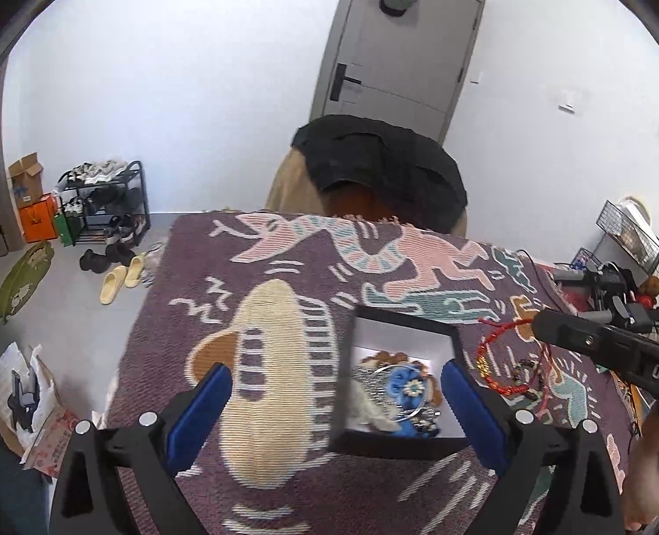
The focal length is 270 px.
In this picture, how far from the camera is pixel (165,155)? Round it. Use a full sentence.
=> The depth of pixel (165,155) is 1.32 meters.
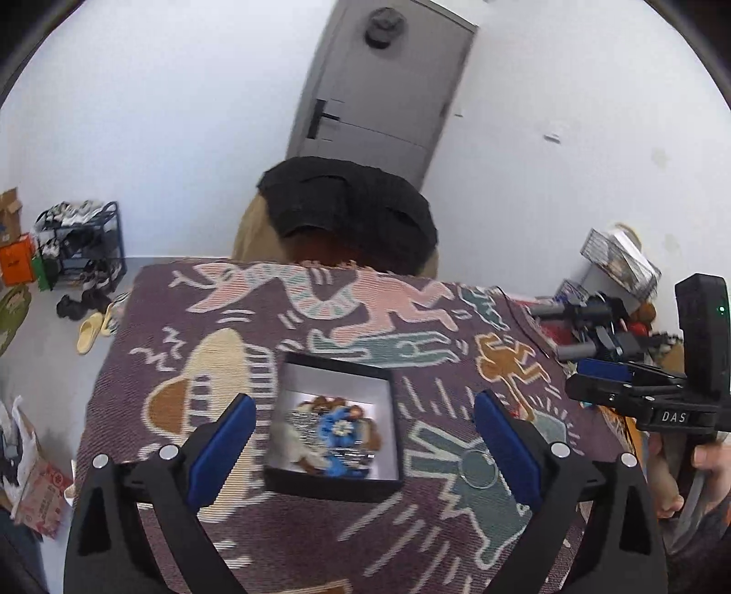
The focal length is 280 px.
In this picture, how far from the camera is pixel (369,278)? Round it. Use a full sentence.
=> The depth of pixel (369,278) is 0.48 meters.
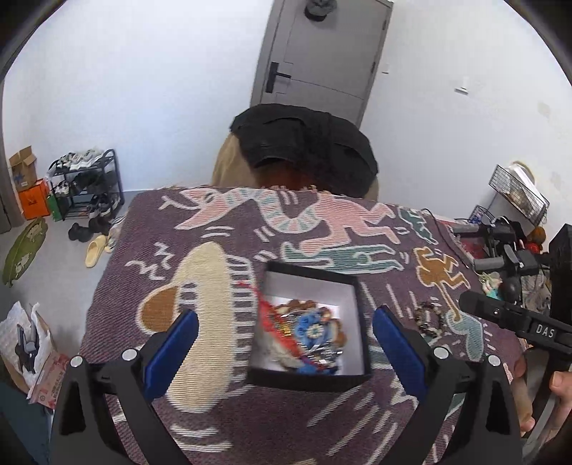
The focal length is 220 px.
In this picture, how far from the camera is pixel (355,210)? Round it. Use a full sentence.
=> The depth of pixel (355,210) is 0.46 meters.
